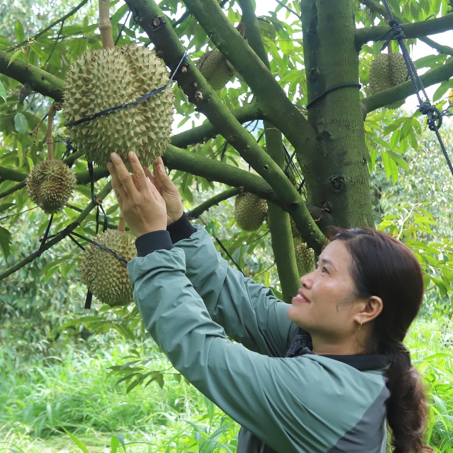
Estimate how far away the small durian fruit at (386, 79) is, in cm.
223.0
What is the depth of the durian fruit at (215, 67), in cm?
215.8
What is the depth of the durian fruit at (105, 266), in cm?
153.7
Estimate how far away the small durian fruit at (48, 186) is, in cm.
150.9
